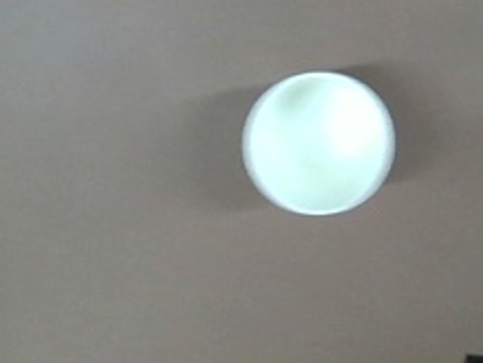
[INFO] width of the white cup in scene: 0.08m
